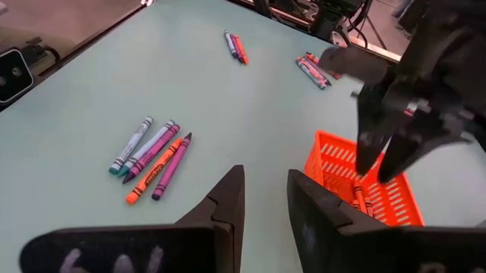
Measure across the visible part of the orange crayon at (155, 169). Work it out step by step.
Physical size ~ 8.8 cm
Edge pixels: (128, 203), (181, 139)
Size in pixels = sqrt((181 - 128)**2 + (203 - 139)**2) = 83 px
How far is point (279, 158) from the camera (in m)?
0.32
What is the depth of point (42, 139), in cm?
24.3
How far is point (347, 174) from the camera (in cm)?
31.6
